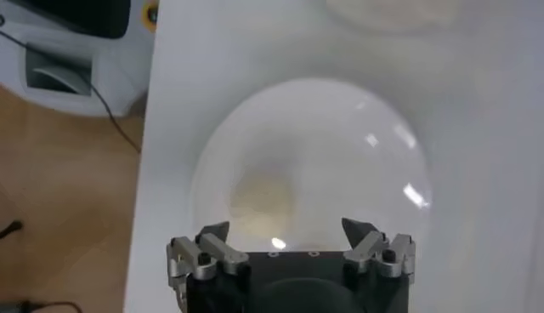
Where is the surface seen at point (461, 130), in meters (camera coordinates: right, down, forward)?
(0.272, -0.045, 0.403)

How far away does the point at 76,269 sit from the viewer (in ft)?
3.504

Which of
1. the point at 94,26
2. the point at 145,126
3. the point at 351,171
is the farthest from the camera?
the point at 94,26

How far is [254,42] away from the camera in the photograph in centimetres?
35.4

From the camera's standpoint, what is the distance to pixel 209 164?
0.335 metres

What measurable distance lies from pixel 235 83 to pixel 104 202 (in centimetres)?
97.0

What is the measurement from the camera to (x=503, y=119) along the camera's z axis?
0.411 meters

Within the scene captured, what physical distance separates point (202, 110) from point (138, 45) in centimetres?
62.4

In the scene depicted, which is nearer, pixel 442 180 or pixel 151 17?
pixel 442 180

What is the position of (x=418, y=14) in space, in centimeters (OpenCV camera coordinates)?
(20.0, -20.3, 38.4)

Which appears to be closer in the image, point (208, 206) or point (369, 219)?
point (208, 206)

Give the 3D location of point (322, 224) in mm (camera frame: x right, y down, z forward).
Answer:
(64, 83, 373)

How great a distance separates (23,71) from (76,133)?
29.2 cm

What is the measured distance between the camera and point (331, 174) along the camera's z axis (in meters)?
0.370

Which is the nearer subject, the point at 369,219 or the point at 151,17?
the point at 369,219

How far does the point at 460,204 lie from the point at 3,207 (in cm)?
140.9

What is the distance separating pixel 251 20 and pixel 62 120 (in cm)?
101.9

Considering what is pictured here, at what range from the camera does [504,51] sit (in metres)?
0.406

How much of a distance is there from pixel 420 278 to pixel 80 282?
121.1 cm

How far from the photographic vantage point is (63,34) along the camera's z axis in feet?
2.554

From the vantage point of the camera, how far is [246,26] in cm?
35.1

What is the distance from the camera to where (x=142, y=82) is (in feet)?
2.779

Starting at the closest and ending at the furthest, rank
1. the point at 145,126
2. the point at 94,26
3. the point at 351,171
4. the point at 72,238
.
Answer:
the point at 145,126, the point at 351,171, the point at 94,26, the point at 72,238
